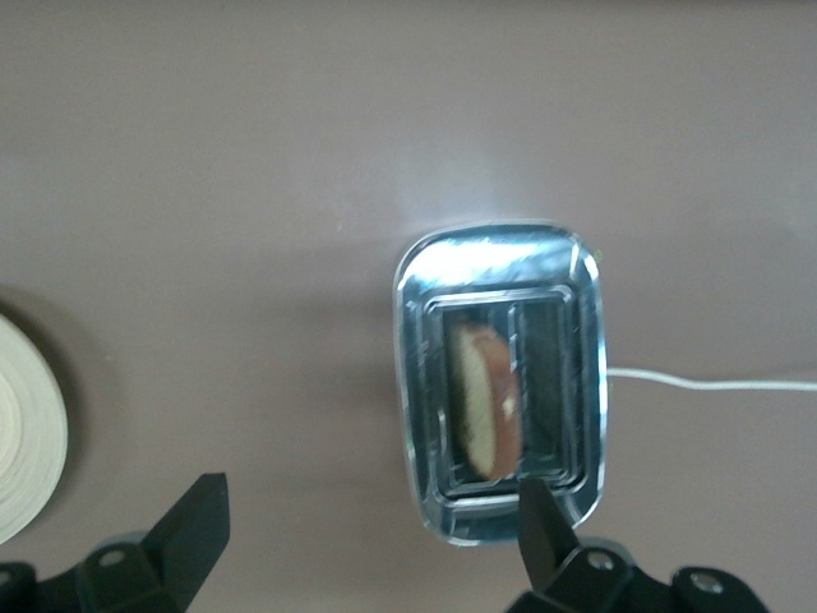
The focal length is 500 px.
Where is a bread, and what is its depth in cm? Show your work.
Pixel: (489, 428)
Endpoints: (482, 325), (491, 479)
Span in the image = sqrt((491 - 482)^2 + (479 - 325)^2) = 154 px
Real span ≈ 10.7 cm
Depth = focal length * real span / span in the image = 500 * 10.7 / 154 = 34.7 cm
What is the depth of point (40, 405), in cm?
52.2
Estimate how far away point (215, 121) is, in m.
0.51
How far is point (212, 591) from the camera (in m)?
0.58
